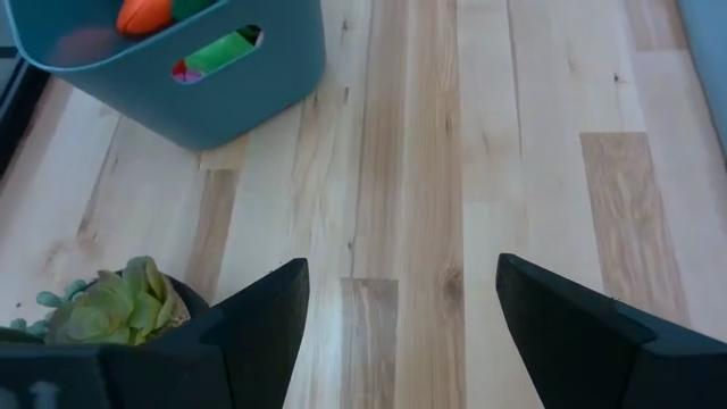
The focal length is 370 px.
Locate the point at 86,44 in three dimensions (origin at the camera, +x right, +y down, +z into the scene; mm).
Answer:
(-222, -129, 288)

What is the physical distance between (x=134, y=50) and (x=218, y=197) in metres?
0.125

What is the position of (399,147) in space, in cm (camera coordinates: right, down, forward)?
(2.5, -4.8, 29.0)

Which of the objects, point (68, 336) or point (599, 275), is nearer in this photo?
point (68, 336)

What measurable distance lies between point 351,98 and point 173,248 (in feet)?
0.614

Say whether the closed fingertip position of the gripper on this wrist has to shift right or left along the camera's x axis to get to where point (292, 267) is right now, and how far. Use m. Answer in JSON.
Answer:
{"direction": "left", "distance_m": 0.030}

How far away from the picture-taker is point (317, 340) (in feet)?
0.803

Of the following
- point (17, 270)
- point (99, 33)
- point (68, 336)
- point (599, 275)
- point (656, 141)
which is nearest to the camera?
point (68, 336)

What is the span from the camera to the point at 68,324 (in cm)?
18.5

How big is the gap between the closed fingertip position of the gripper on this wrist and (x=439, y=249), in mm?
153

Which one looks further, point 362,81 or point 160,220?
point 362,81

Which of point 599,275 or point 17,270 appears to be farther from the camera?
point 17,270

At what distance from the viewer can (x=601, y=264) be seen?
0.240 meters

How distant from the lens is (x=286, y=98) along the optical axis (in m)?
0.300

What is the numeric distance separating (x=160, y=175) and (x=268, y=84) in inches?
4.92

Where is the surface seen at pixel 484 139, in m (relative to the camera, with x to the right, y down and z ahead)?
(0.091, -0.054, 0.283)

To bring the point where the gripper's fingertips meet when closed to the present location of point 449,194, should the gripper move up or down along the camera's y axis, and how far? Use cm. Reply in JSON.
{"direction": "up", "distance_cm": 2.9}

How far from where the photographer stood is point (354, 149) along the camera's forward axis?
0.966 feet

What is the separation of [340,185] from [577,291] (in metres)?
0.219

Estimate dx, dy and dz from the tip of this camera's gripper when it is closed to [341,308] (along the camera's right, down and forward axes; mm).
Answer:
(-28, 49, 141)

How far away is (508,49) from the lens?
0.312m

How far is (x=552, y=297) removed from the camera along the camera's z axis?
7.7cm

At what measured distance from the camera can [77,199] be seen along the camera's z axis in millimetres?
311

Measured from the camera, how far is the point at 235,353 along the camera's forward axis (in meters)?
0.062

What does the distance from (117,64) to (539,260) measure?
279 millimetres

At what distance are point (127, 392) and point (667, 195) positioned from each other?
1.033ft

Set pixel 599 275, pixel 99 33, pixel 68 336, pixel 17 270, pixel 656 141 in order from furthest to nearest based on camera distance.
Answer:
pixel 99 33 → pixel 17 270 → pixel 656 141 → pixel 599 275 → pixel 68 336
